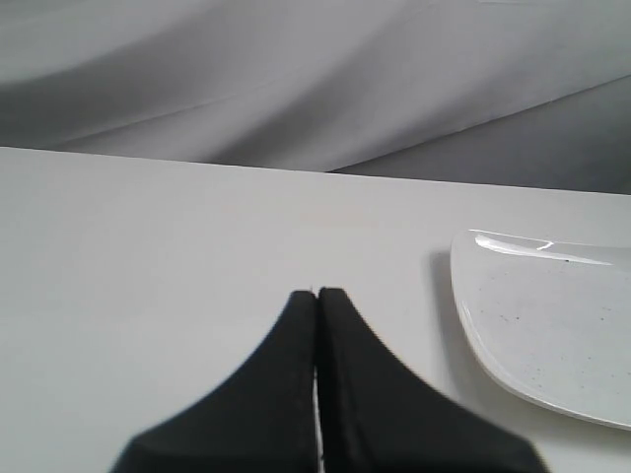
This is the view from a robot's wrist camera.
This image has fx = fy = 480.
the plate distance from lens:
0.398 meters
